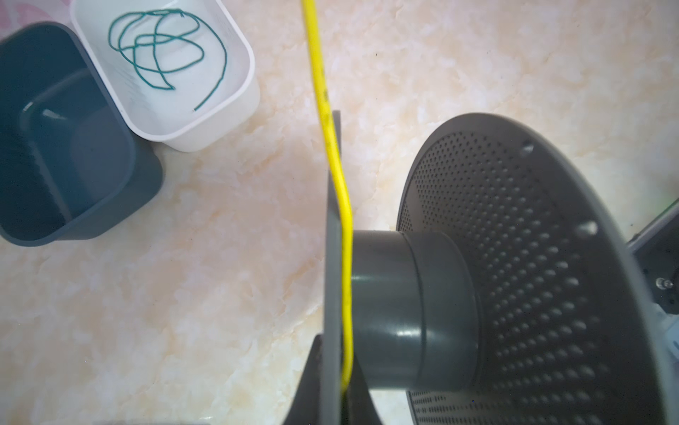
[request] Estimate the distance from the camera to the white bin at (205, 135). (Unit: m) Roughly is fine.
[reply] Approximately 0.30 meters.
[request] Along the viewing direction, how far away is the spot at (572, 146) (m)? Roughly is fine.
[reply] Approximately 0.32 meters.
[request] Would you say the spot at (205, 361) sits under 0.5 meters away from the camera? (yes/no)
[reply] Yes.
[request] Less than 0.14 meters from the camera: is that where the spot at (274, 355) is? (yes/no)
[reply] No.
